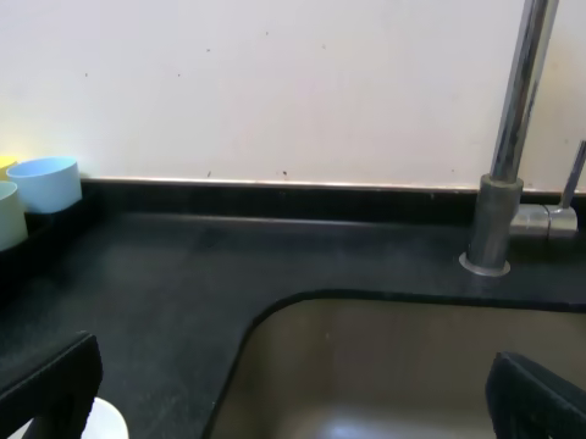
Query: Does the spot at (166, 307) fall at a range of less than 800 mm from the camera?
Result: Yes.
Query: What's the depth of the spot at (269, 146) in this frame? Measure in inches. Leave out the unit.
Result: 19.8
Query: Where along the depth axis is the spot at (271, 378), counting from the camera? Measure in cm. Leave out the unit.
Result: 37.1
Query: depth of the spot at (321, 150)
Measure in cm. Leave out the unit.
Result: 49.7
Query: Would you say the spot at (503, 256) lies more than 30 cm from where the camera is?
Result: Yes.
